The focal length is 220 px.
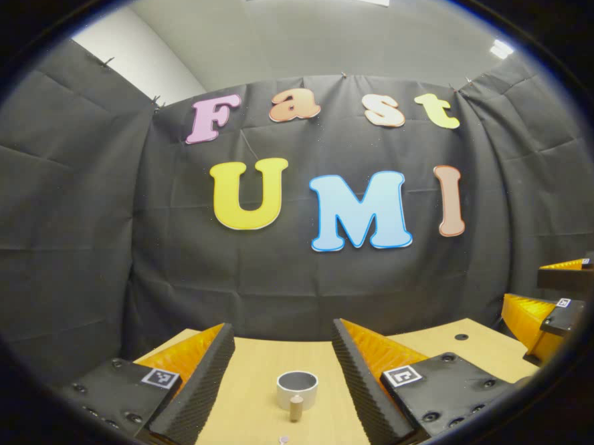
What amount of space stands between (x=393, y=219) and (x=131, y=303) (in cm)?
134.0

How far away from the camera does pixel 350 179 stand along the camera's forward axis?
32.62 inches

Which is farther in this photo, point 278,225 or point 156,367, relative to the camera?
point 278,225

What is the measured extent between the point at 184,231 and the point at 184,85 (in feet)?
5.799

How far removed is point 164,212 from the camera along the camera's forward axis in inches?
34.83

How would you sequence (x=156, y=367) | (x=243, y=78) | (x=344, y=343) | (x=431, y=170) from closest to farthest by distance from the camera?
1. (x=156, y=367)
2. (x=344, y=343)
3. (x=431, y=170)
4. (x=243, y=78)

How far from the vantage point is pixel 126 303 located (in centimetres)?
76.8

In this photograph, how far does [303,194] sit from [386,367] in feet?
2.601

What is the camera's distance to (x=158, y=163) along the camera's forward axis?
916mm

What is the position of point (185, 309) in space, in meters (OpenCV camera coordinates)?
(-0.512, 0.464, 0.823)

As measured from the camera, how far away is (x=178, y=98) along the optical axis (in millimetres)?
1425

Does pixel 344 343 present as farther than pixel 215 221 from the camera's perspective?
No

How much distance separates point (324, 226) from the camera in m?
0.821

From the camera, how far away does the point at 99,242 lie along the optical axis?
2.188ft

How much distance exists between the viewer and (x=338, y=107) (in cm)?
87.1

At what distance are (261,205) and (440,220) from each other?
0.746 m

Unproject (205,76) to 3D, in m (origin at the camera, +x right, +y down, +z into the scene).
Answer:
(-0.945, -1.831, 1.645)
